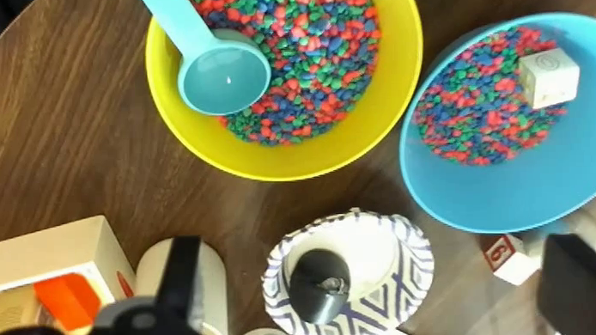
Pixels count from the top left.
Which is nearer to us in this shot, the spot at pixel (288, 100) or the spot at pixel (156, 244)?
the spot at pixel (288, 100)
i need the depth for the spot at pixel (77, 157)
around 0.489 m
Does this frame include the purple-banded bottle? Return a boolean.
false
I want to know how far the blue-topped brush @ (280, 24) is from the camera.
The camera can't see the blue-topped brush from here.
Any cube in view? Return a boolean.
true
